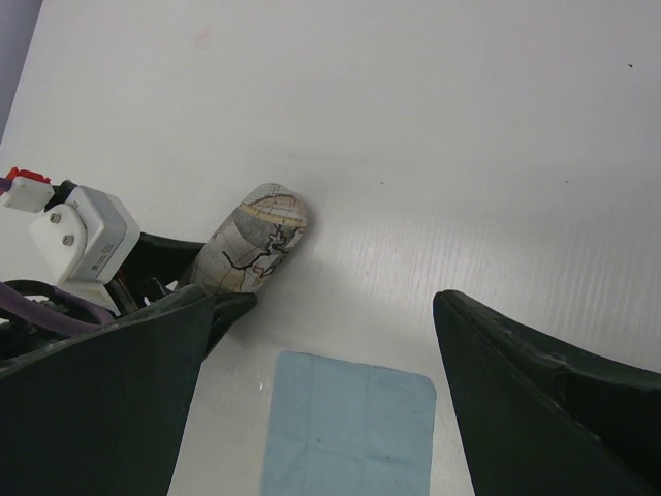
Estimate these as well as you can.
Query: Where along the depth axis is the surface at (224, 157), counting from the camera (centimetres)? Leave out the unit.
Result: 41.2
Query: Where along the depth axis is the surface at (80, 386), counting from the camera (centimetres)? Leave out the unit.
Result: 7.2
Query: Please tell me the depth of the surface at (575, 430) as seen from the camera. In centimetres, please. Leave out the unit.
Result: 6.5
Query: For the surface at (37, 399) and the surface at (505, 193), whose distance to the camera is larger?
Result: surface at (505, 193)
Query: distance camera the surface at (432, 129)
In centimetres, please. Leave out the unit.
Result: 32.2
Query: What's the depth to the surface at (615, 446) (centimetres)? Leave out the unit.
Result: 5.7
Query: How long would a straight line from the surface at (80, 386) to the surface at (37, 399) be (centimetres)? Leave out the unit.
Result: 1.1
